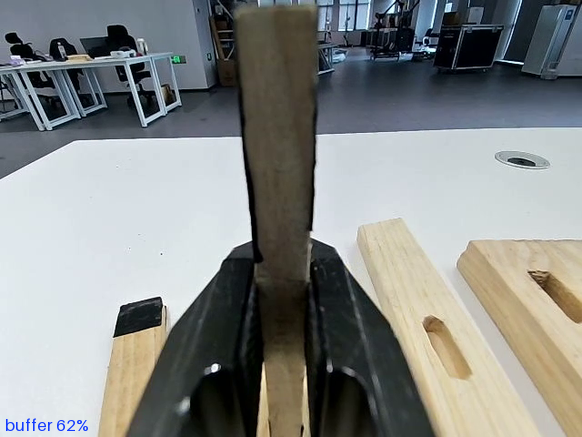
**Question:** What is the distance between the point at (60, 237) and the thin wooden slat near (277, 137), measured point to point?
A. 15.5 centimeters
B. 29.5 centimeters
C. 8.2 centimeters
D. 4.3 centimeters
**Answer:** B

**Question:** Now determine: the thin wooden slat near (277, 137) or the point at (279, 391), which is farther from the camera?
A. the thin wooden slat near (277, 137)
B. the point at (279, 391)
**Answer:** B

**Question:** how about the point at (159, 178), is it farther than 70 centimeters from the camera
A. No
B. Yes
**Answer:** A

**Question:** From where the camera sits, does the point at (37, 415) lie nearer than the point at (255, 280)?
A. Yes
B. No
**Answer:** B

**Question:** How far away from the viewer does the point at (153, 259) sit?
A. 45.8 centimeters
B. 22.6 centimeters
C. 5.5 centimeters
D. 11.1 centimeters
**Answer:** B

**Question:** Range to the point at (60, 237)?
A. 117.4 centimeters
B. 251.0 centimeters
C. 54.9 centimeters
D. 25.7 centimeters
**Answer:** D

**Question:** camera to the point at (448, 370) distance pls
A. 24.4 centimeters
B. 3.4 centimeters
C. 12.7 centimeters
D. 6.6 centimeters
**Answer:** C

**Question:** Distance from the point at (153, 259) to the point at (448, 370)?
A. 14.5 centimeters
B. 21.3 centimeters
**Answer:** B

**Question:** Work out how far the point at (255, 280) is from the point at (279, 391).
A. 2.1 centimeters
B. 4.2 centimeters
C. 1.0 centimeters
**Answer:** B

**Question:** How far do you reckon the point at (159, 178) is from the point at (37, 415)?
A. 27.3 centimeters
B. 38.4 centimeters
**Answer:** A

